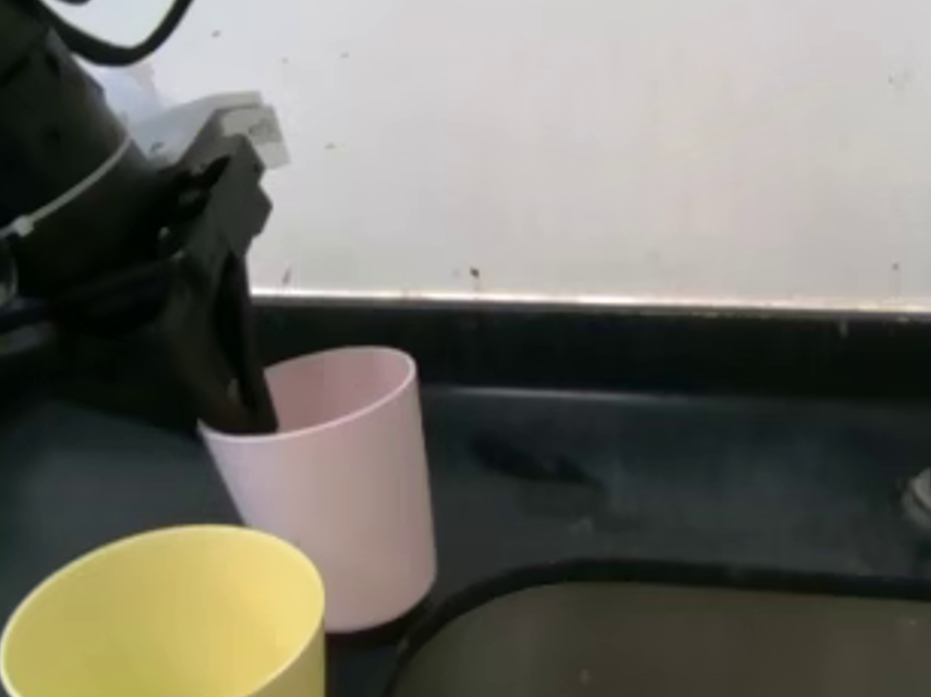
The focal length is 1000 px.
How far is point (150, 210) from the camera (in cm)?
29.0
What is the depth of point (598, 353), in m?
0.498
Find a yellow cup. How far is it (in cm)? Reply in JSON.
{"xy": [165, 637], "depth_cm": 27.6}
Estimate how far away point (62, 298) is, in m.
0.281
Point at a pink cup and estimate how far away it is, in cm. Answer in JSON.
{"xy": [329, 483], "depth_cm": 31.5}
